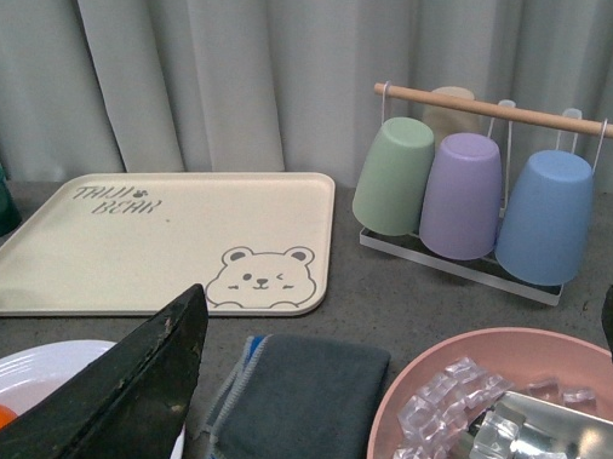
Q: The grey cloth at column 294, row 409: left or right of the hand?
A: left
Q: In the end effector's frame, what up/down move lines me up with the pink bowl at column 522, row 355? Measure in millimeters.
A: down: 198 millimeters
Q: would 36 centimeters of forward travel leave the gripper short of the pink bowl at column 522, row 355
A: no
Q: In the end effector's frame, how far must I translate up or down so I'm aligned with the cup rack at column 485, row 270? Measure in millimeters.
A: down: 258 millimeters
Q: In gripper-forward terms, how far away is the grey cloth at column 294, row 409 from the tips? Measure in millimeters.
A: 160 millimeters
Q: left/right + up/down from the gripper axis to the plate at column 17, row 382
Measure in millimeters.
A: left: 294 millimeters / down: 273 millimeters
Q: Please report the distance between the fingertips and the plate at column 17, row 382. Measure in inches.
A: 17.5 inches
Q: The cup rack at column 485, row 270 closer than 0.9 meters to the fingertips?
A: yes
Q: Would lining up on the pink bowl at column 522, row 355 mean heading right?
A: yes
